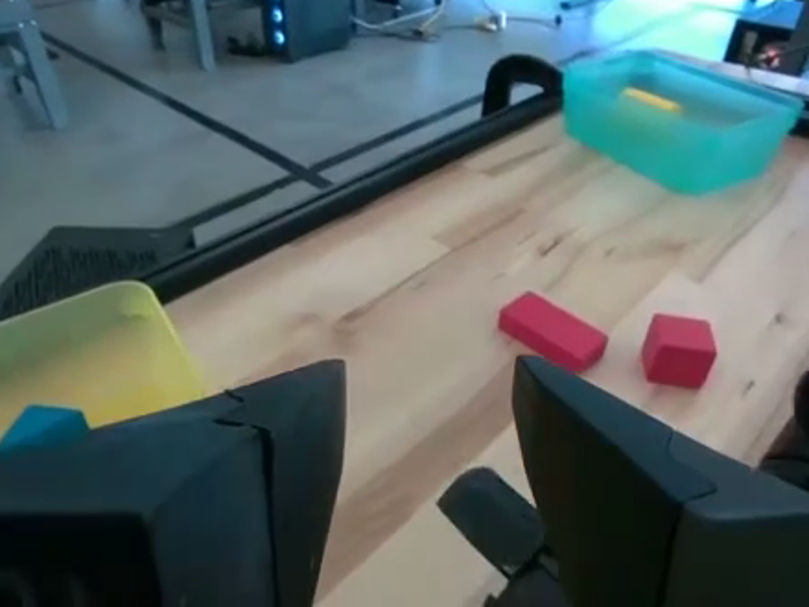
Q1. The block at [544, 327] closer than 16 centimetres to the fingertips? True or false?
A1. false

